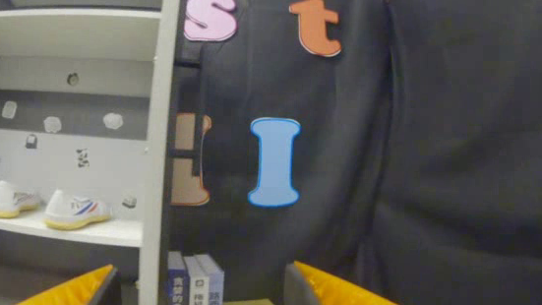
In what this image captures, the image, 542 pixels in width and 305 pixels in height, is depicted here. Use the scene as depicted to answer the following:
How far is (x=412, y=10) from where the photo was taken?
1.131 m

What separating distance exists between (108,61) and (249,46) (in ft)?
1.657

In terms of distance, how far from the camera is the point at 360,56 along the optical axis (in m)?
1.173

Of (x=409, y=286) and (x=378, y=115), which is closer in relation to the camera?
(x=409, y=286)

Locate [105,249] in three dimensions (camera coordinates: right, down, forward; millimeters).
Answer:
(-411, 292, 695)

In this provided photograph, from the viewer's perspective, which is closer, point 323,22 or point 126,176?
point 126,176

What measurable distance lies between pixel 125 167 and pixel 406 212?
3.096 ft

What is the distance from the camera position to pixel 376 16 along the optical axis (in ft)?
4.038

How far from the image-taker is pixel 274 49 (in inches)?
42.70

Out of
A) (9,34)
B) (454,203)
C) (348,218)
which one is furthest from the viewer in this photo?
(348,218)

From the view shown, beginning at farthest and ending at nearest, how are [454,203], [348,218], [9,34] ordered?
[348,218], [454,203], [9,34]

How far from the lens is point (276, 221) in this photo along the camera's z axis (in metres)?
1.041

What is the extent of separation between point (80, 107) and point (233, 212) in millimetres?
596

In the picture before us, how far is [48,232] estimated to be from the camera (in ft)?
1.394

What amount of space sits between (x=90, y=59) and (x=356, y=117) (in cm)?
90.9

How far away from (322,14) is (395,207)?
0.883 m

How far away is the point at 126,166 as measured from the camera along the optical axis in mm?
752

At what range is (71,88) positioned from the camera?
2.329 feet

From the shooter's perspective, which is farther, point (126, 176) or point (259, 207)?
point (259, 207)

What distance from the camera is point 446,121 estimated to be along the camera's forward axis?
0.971 metres

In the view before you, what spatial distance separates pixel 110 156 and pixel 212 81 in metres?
0.457

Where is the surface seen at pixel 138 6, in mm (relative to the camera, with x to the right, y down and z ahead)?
(-362, -480, 755)

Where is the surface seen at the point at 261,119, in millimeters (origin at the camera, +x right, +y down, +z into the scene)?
(-31, -124, 1043)
